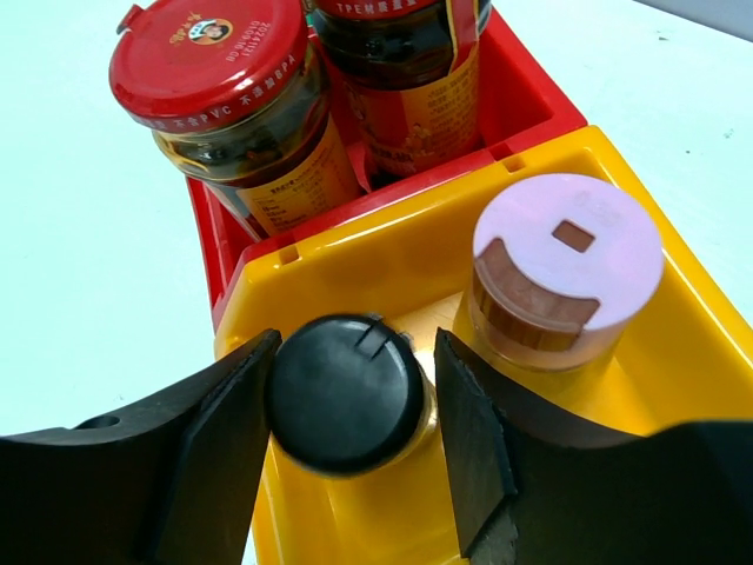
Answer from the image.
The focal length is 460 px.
- From the camera's point of view, is the red bin at pixel (530, 94) or the pink-capped bottle at pixel (566, 253) farther away?
- The more distant is the red bin.
- Does the black-capped shaker at pixel (345, 394) measure wider than 2 cm across?
- yes
- depth of the yellow bin at pixel (388, 230)
- Approximately 16.7 cm.
- Let me know the depth of the black-capped shaker at pixel (345, 394).
- Depth: 11.2 cm.
